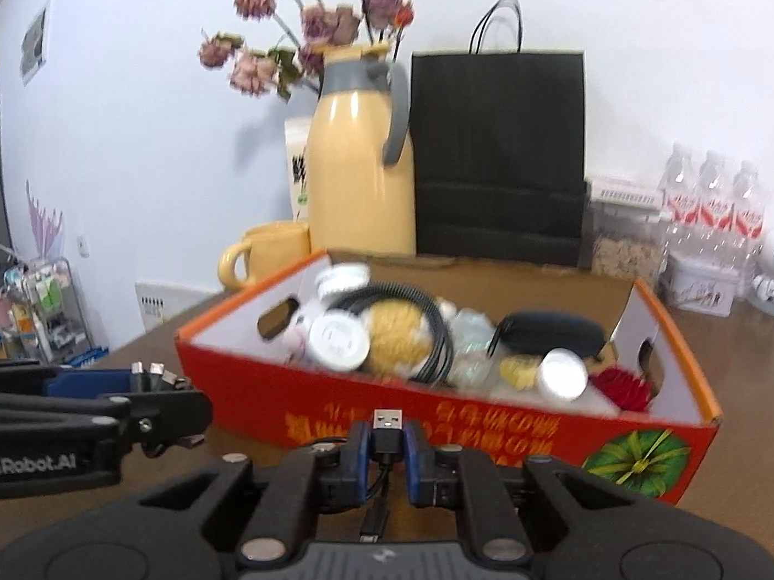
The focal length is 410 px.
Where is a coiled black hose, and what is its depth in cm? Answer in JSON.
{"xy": [442, 334], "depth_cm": 26.5}
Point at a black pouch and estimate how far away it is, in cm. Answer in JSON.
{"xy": [550, 332], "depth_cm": 23.2}
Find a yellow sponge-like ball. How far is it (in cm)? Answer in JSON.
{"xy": [393, 329], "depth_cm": 27.5}
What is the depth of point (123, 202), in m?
1.028
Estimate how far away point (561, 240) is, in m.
0.509
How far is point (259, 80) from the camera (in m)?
0.475
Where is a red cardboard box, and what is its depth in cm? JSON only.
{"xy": [495, 420], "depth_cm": 18.5}
